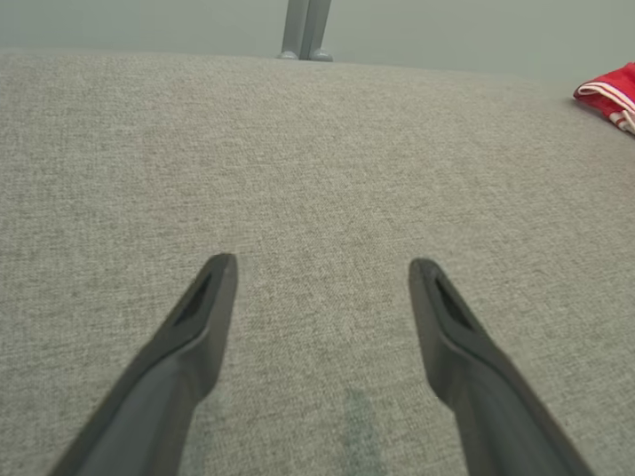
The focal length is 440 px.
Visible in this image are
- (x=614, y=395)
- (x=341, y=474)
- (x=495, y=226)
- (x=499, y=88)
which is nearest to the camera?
(x=341, y=474)

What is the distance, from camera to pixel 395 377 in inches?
5.40

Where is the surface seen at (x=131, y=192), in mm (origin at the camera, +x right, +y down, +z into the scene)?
(-73, -18, 171)

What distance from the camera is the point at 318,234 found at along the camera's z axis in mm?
175

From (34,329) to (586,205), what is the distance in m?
0.257

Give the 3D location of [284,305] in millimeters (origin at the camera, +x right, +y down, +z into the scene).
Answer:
(-11, 23, 148)

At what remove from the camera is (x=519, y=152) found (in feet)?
0.862

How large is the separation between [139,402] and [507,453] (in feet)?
0.181

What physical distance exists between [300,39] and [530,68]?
0.430 m

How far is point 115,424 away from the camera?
6.2 cm

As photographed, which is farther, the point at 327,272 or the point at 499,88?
the point at 499,88

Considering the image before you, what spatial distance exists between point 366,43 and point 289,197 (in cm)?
55.9

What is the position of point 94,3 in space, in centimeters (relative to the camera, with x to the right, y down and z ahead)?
(-26.1, -27.5, 50.2)

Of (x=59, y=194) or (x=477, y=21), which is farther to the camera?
(x=477, y=21)

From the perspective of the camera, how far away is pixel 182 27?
55.2cm

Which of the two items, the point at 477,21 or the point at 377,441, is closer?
the point at 377,441

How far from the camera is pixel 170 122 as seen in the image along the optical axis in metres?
0.211

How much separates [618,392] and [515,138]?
17.4 centimetres

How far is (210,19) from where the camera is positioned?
1.833 ft

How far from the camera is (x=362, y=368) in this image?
0.450ft

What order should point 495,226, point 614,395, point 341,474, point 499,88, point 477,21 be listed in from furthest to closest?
point 477,21 > point 499,88 > point 495,226 > point 614,395 > point 341,474

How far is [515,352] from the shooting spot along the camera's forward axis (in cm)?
15.4

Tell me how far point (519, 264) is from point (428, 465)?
0.102 meters
